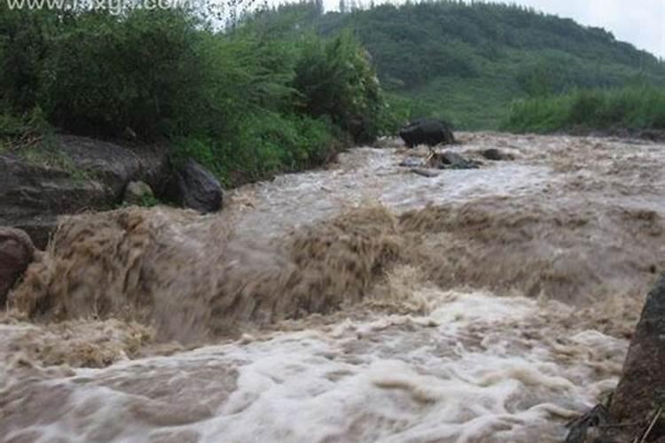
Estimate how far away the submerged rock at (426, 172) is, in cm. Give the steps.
Edge pixels: (411, 168), (436, 176)
Real size ~ 29.8 cm
Size in the image = sqrt((436 - 411)**2 + (176 - 168)**2) = 26 px
Focal length ~ 850 px
Distance from the camera = focal length * real size / size in the image = 850 * 29.8 / 26 = 974.2 cm
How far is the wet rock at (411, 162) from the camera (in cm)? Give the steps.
Edge pixels: (398, 163), (423, 163)
Real size ~ 31.3 cm
Size in the image = 423 - 398 = 25 px
Distance from the camera = focal length * real size / size in the image = 850 * 31.3 / 25 = 1064.2 cm
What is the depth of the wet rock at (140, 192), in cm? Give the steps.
Edge pixels: (123, 198), (154, 198)
Real size ~ 25.9 cm
Size in the image = 154 - 123 = 31 px
Distance from the camera = focal length * real size / size in the image = 850 * 25.9 / 31 = 710.2 cm
